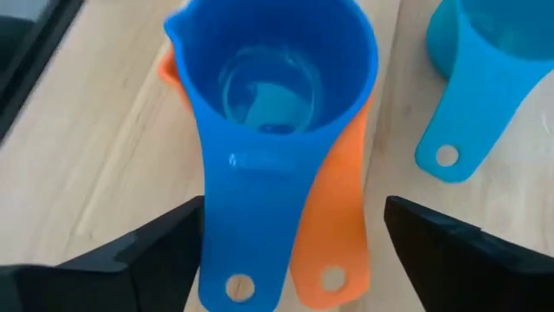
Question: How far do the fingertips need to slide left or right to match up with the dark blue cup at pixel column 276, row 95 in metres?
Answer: 0.010 meters left

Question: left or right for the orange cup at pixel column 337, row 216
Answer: right

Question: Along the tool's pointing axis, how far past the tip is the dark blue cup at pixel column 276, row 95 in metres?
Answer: 0.034 meters

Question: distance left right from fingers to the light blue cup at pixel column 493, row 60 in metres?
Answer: 0.093 meters right

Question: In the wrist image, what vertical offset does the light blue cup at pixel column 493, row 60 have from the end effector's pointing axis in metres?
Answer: 0.053 meters up

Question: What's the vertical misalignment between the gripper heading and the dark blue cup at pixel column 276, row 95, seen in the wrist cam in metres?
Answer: 0.037 meters up

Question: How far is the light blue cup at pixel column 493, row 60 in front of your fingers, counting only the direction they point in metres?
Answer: 0.044 meters

